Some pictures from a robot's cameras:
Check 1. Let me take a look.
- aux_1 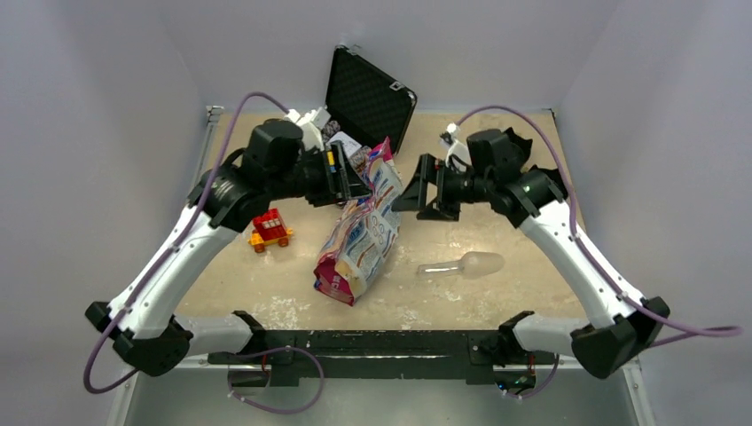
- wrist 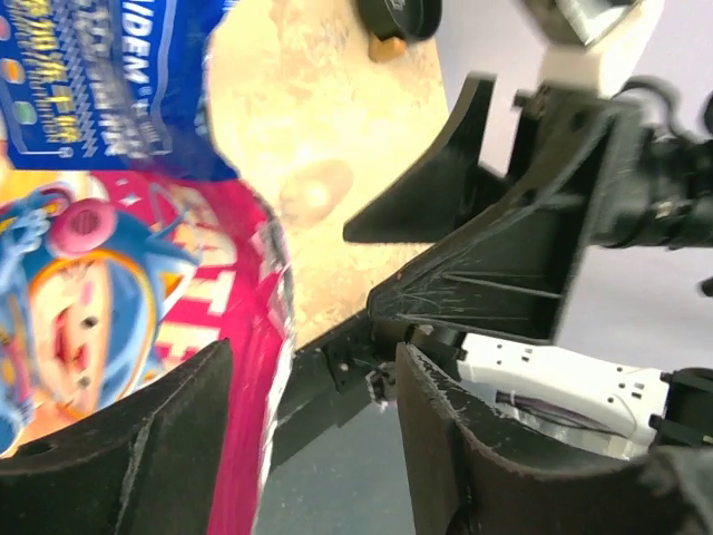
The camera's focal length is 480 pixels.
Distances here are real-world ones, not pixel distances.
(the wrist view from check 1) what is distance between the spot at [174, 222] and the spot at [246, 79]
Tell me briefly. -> About 13.4 inches.
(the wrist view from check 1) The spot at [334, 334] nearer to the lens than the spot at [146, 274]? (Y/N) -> N.
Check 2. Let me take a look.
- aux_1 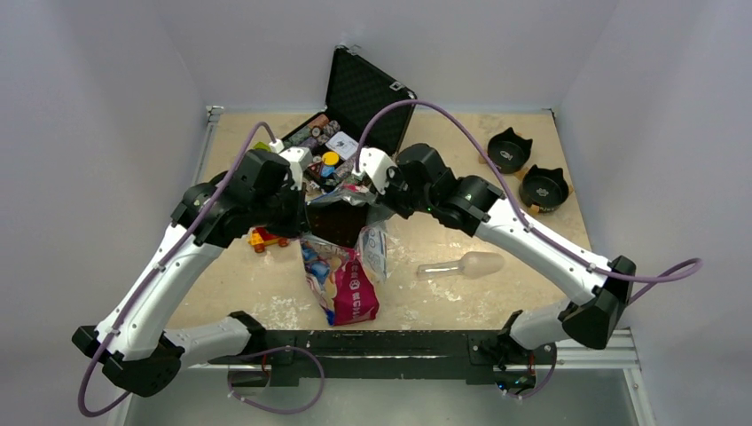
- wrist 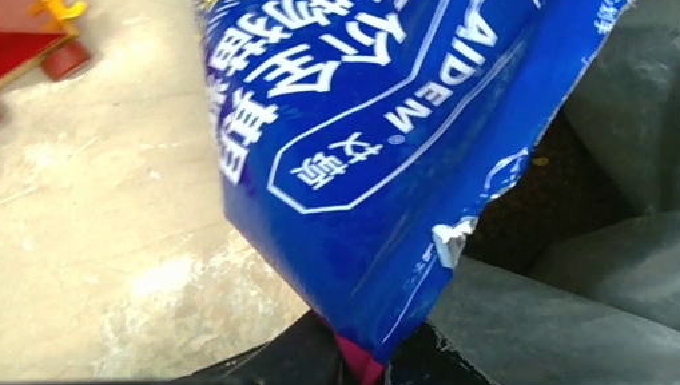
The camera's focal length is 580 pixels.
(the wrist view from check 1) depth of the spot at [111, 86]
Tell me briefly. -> 7.6 inches, roughly.
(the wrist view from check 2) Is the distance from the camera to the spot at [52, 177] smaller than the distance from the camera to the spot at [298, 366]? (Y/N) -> N.
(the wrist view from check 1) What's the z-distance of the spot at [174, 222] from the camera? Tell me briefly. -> Close to 8.9 inches.
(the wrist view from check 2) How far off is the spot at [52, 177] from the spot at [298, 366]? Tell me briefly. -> Looks like 13.7 inches.
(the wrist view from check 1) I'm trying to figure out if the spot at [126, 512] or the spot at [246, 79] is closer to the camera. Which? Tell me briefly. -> The spot at [126, 512], it seems.
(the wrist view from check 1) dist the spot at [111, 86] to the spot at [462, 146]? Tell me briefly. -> Close to 7.2 inches.
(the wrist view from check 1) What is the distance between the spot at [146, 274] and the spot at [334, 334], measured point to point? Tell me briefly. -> Straight line: 15.6 inches.
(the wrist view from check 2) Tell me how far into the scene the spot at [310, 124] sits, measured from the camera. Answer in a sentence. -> I'd estimate 4.9 inches.
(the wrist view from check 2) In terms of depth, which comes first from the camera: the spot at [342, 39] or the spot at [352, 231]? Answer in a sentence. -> The spot at [352, 231] is closest.
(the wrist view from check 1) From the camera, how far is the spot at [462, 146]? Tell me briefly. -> Somewhere near 10.9 inches.
